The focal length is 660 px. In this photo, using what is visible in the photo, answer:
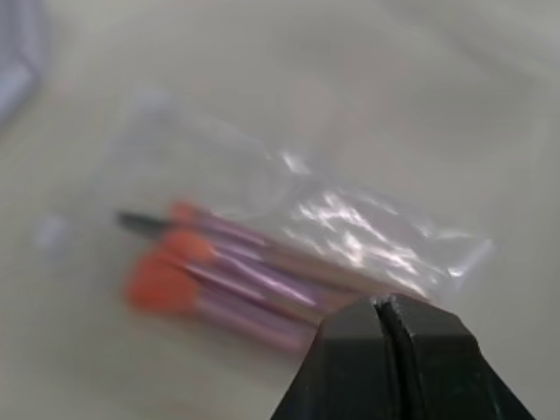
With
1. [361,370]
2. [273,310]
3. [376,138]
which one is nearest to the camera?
[361,370]

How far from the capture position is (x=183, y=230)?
238 mm

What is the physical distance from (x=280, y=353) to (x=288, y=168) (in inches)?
3.45

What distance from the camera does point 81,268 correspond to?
22.4 centimetres

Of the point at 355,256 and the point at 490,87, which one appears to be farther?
the point at 490,87

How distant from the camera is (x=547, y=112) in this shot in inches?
13.56

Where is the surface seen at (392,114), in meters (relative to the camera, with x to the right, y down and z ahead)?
(0.053, -0.046, 0.314)

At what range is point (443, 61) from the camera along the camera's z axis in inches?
13.93

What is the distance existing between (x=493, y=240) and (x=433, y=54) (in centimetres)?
12.6

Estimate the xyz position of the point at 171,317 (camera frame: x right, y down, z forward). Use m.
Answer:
(-0.036, 0.035, 0.219)

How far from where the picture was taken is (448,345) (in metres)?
0.072

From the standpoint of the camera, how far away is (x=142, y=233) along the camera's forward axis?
0.239m

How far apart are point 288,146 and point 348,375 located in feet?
0.726

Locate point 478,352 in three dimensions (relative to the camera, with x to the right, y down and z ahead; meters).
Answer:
(0.022, 0.016, 0.072)

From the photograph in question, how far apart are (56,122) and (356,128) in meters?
0.128

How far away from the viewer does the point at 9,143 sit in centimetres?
25.6

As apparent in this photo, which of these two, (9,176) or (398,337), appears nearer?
(398,337)

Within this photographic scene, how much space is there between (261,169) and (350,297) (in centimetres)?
6.8

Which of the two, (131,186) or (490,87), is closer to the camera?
(131,186)

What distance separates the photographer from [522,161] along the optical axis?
0.314 metres

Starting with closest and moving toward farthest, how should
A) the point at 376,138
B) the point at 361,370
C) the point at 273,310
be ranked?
the point at 361,370 < the point at 273,310 < the point at 376,138

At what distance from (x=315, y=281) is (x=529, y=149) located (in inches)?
5.90

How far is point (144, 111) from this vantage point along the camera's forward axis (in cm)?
28.1
